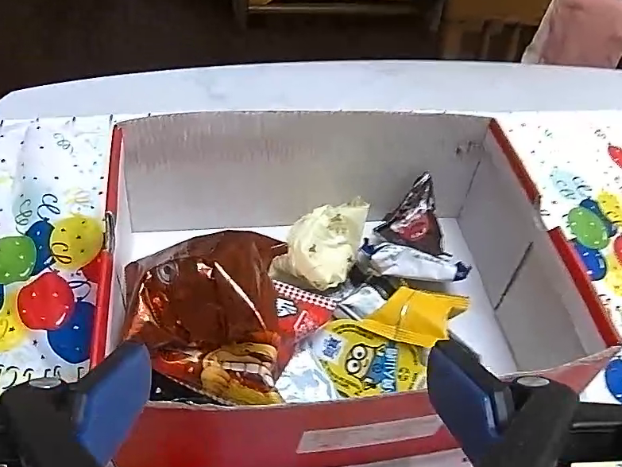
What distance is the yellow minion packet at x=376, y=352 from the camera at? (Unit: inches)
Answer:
14.6 inches
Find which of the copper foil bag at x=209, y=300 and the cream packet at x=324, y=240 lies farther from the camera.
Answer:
the cream packet
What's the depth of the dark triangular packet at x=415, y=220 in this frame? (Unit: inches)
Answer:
17.3 inches
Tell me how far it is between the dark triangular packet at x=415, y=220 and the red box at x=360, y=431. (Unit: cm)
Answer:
19.1 centimetres
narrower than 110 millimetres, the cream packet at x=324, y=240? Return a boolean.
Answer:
true
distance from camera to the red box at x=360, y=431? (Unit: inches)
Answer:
11.5 inches
